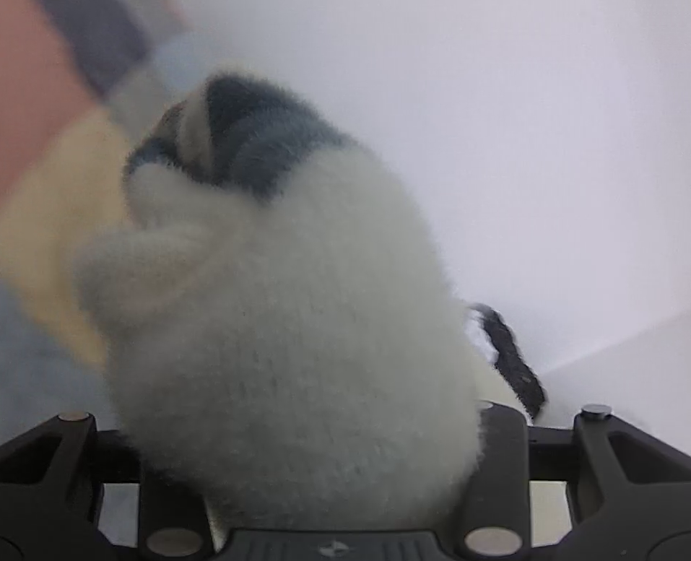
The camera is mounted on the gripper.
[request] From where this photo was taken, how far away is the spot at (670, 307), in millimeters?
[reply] 1598 mm
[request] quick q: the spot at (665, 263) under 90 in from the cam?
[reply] yes
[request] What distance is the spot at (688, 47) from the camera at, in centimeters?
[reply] 111.6 cm
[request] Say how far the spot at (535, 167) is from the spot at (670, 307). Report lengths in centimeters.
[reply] 75.0 cm
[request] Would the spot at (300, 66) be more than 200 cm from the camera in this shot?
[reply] no
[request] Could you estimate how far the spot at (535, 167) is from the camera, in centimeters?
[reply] 136.0 cm
